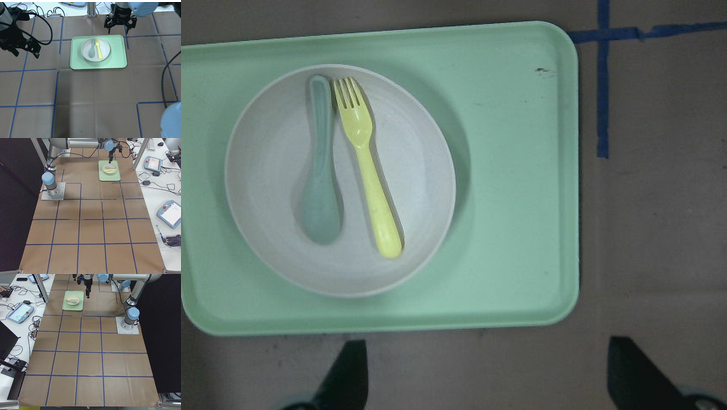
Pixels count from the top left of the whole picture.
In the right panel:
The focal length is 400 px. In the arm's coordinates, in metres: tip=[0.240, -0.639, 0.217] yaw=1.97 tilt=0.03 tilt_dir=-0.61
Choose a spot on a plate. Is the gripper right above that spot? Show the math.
Plate: pixel (267, 170)
Spot straight below the gripper: (476, 241)
Offset right in the image ≈ -0.186 m
Offset up in the image ≈ 0.070 m
Image right, in the arm's axes = (cos(yaw), sin(yaw)) = (cos(1.97), sin(1.97)) = (-0.389, 0.921)
Image up, in the arm's axes = (-sin(yaw), cos(yaw)) = (-0.921, -0.389)
Move = offset right · image right + offset up · image up = -0.186 · (-0.389, 0.921) + 0.070 · (-0.921, -0.389) = (0.008, -0.199) m
New position = tip + move = (0.240, -0.639) + (0.008, -0.199) = (0.248, -0.838) m
Length of the move = √(0.008² + (-0.199)²) = 0.199 m
Lined up (within 0.02 m)? 0.199 ≥ 0.02, so no
